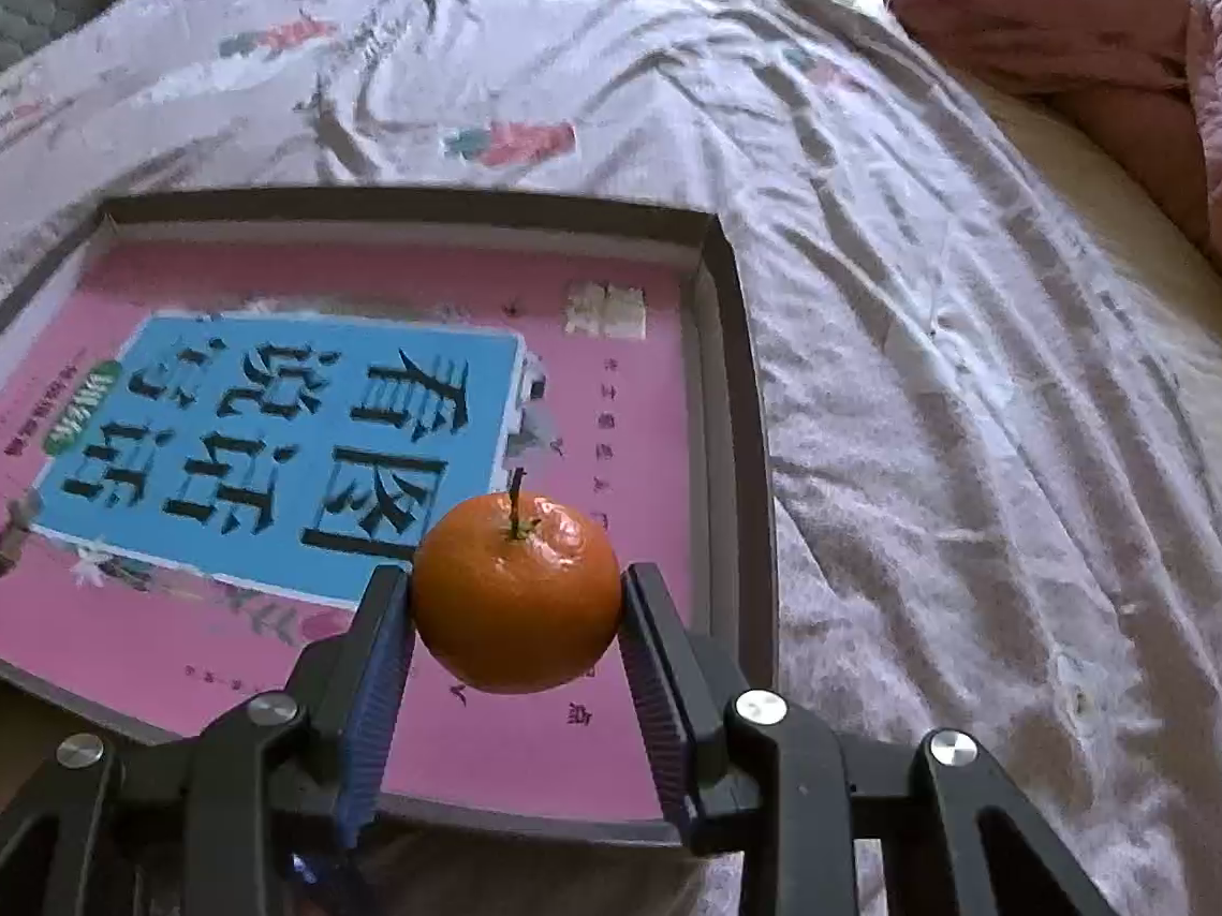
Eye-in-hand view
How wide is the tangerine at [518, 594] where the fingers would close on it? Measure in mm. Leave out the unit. 38
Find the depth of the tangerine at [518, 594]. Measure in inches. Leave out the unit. 4.1
